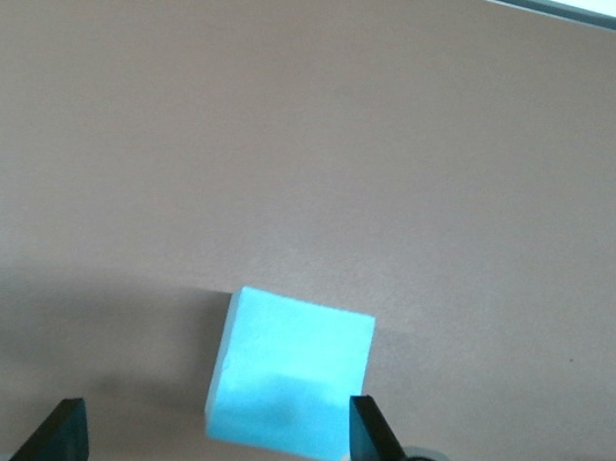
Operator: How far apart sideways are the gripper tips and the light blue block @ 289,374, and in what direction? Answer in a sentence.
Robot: The left-right offset of the light blue block @ 289,374 with respect to the end effector is 2.8 centimetres right.
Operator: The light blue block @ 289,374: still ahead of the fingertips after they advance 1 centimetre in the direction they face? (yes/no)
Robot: yes
